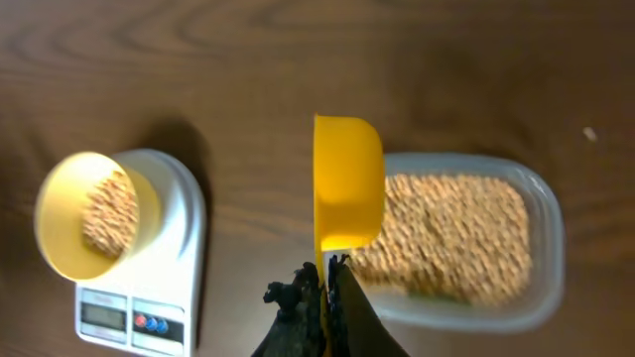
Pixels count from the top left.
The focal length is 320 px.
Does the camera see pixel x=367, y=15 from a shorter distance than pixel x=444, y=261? no
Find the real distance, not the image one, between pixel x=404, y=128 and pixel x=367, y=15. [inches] 5.0
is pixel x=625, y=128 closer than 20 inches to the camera yes
